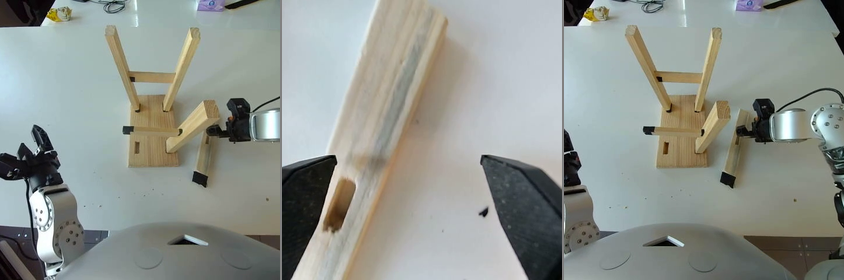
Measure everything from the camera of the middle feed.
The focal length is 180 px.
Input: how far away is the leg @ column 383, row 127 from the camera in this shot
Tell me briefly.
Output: 3.9 inches.
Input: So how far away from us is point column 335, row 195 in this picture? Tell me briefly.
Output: 4.0 inches or so.
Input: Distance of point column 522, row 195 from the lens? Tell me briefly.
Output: Looks like 2.6 inches.
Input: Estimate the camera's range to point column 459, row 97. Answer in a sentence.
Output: It's about 4.5 inches away.
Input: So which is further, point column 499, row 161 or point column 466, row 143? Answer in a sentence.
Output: Point column 466, row 143 is deeper.
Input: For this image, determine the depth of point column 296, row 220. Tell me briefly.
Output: Looks like 2.5 inches.
